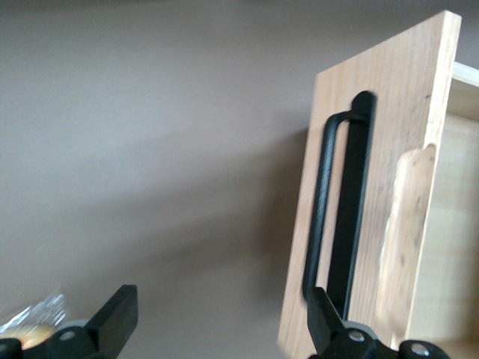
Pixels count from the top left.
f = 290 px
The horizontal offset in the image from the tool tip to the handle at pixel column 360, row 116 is 108 mm to the right.
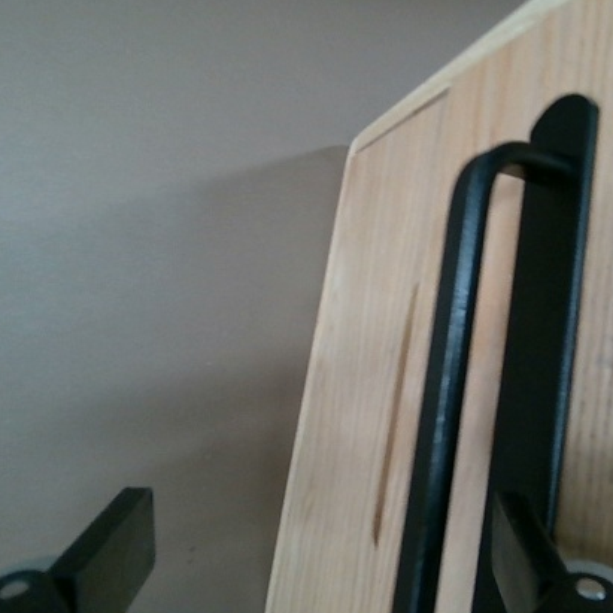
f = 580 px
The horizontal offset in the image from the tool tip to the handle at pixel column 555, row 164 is 70 mm to the right.
